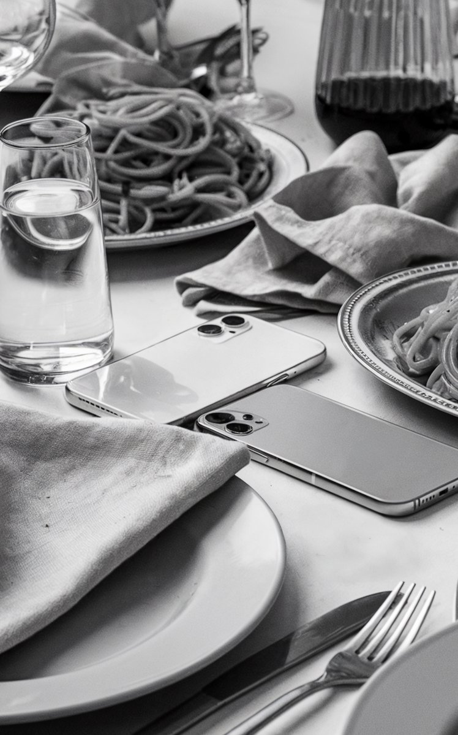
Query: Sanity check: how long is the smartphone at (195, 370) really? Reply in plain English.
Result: It measures roughly 14.7 centimetres.
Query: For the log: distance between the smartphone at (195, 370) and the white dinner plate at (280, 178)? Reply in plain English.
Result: About 29.6 centimetres apart.
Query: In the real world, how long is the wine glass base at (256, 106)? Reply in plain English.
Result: Best guess, 7.0 centimetres.
